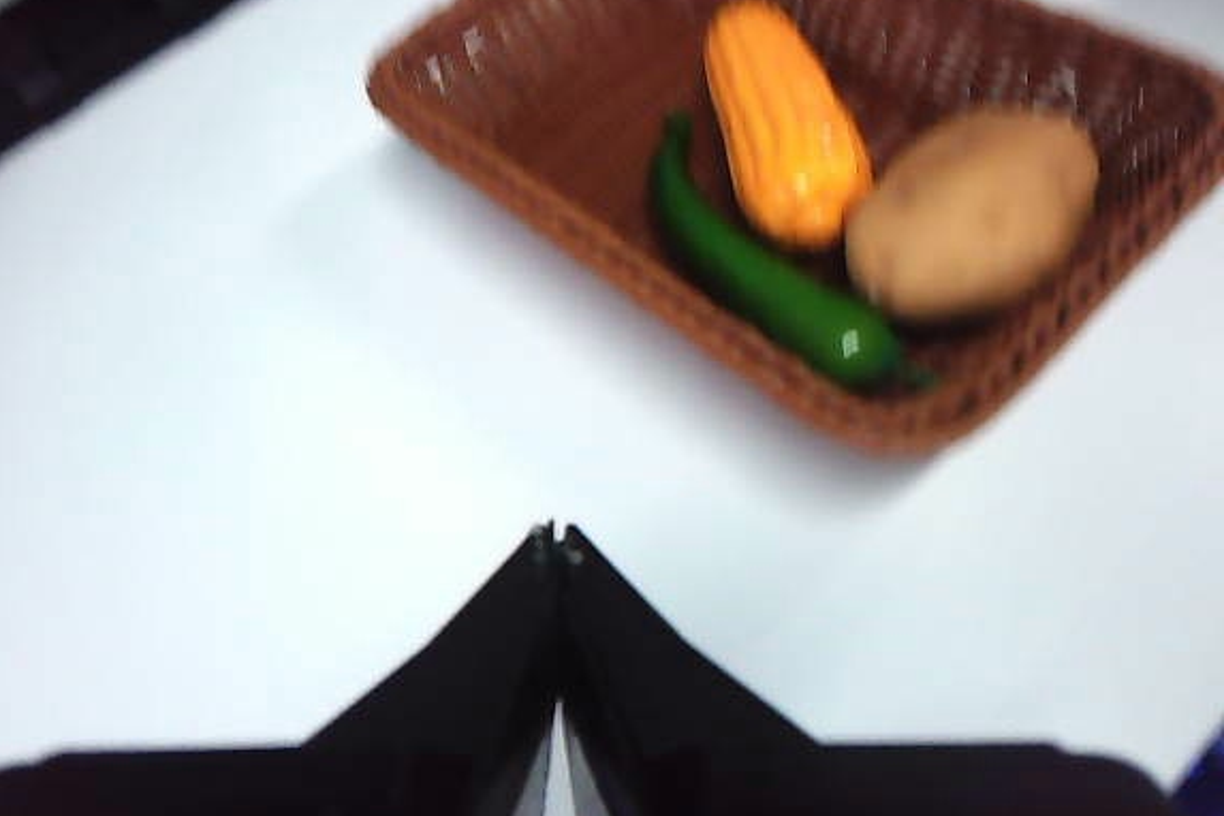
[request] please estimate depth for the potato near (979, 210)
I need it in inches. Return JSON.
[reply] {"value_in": 12.4}
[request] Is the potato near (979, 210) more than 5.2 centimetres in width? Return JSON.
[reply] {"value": true}
